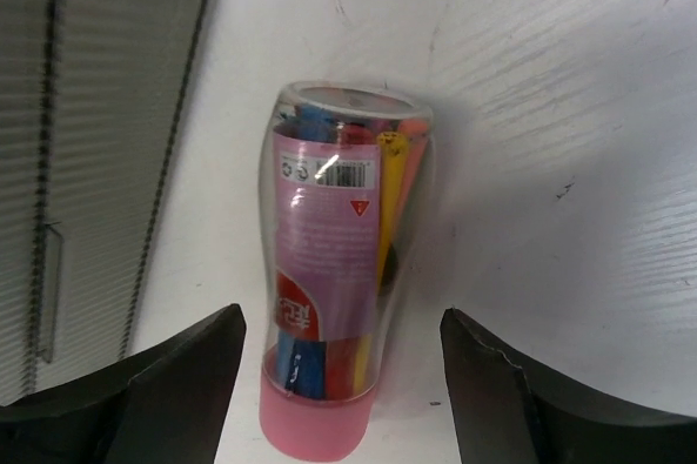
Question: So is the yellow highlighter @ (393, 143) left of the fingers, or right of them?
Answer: right

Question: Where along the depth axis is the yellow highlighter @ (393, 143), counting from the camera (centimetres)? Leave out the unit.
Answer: 10.7

